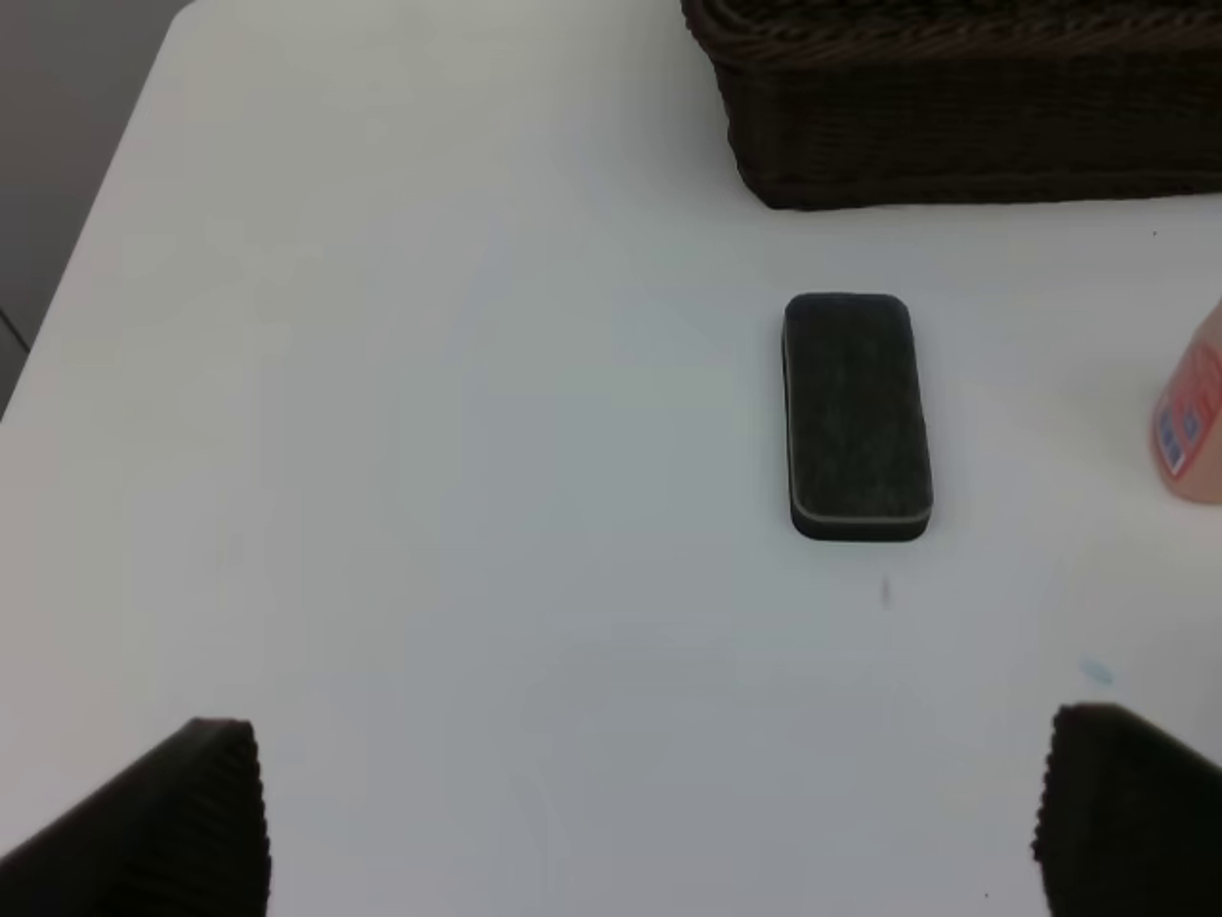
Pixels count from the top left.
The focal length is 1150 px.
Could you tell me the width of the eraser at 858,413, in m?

0.05

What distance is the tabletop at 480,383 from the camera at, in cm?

47

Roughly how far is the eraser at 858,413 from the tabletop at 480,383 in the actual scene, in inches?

6

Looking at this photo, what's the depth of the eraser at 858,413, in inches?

17

